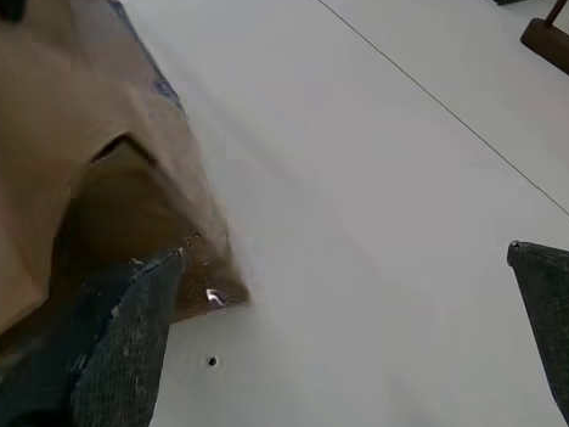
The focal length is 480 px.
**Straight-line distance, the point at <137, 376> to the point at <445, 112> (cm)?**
30.7 centimetres

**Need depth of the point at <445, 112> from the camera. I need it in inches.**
13.2 inches

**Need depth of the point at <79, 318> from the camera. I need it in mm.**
70 millimetres

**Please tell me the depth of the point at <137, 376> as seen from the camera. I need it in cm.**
7.8 centimetres

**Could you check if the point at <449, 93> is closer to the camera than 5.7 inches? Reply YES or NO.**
NO

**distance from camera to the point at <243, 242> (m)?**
0.222 metres

